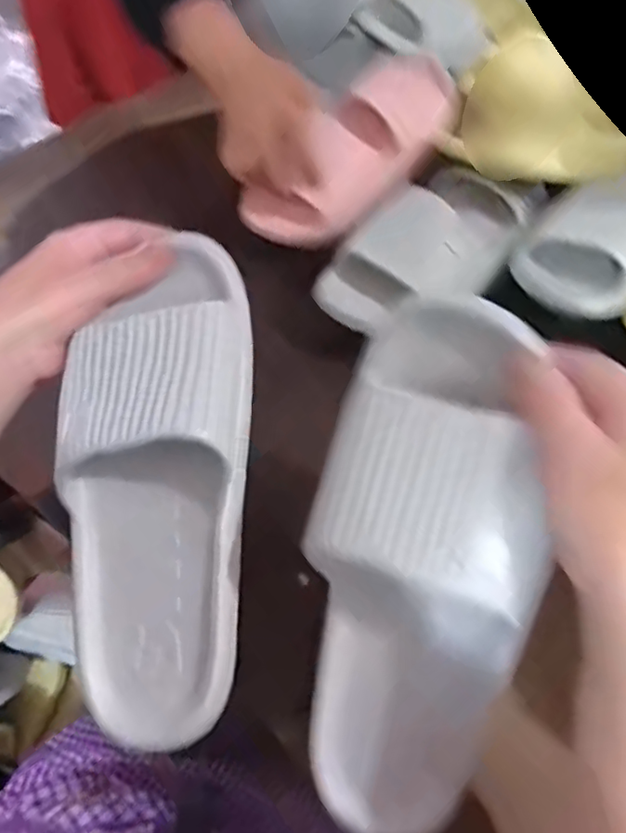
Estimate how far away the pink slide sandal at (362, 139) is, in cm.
62.4
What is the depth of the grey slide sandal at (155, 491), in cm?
32.2
